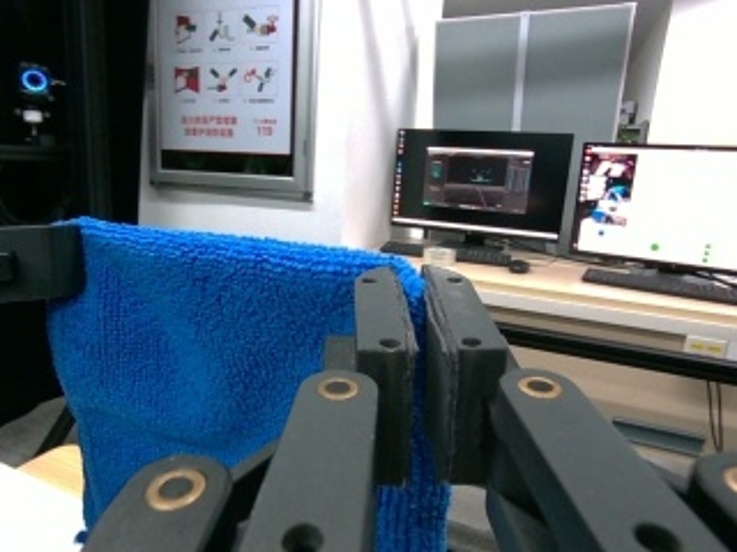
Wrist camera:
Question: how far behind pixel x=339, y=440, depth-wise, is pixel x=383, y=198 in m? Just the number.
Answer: 1.77

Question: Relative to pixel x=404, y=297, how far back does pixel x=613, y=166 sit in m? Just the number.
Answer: 1.45

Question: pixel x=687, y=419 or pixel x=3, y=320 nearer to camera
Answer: pixel x=687, y=419

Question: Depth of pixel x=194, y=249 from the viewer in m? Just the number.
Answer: 0.15

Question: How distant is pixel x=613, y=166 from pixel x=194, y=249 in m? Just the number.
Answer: 1.65

